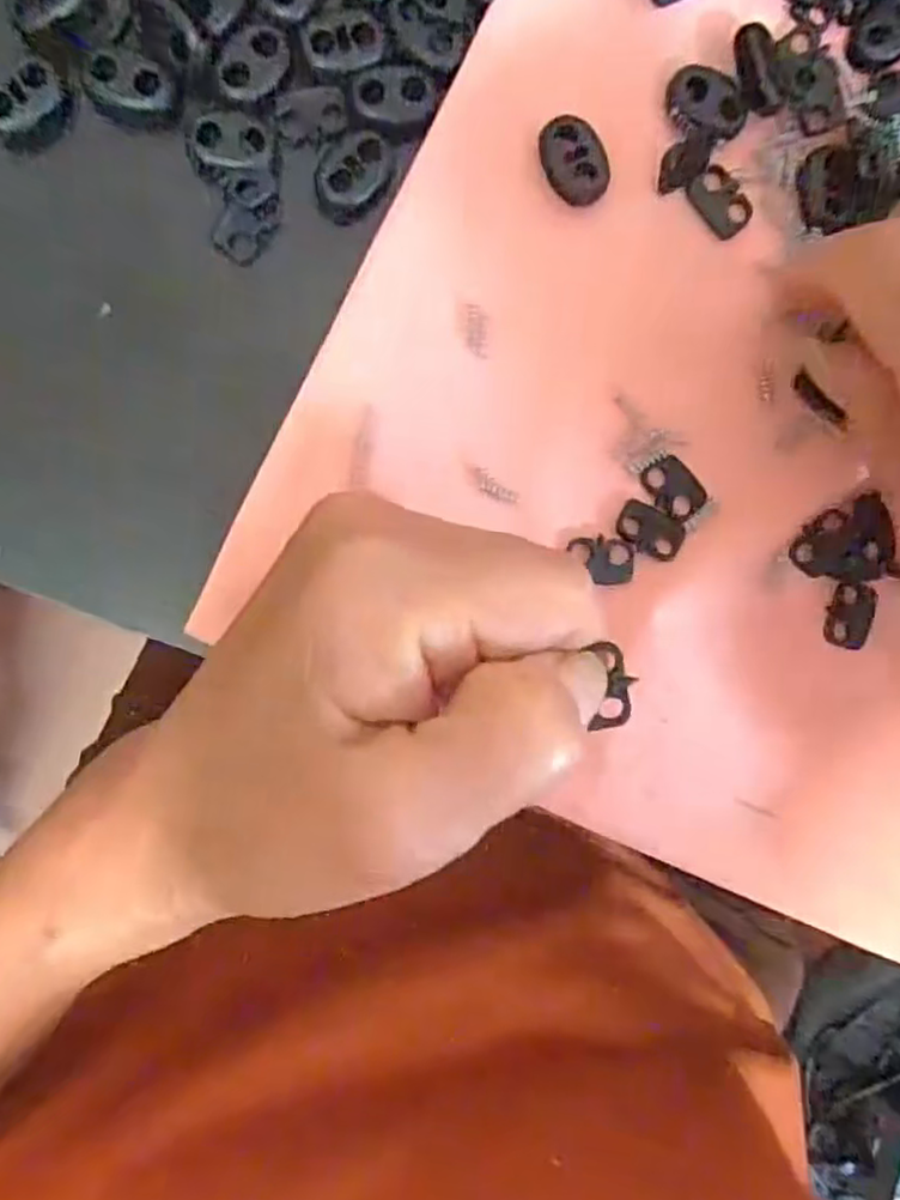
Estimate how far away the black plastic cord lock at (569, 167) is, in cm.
20.2
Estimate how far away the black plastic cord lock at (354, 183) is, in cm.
19.8
